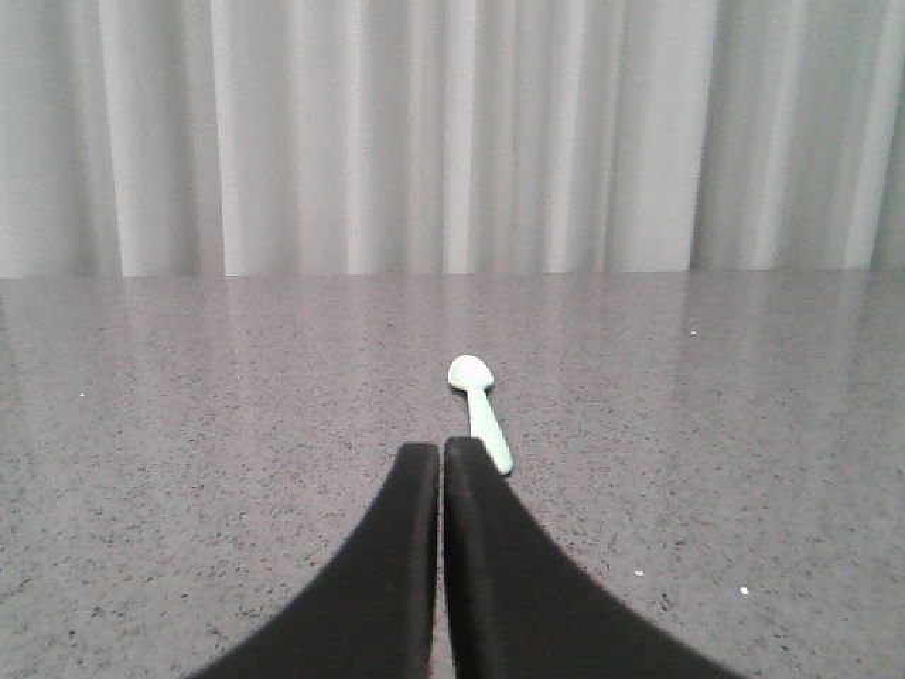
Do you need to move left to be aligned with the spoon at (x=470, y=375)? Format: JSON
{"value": false}
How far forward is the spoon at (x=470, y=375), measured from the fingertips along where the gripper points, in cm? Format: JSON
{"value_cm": 34.6}
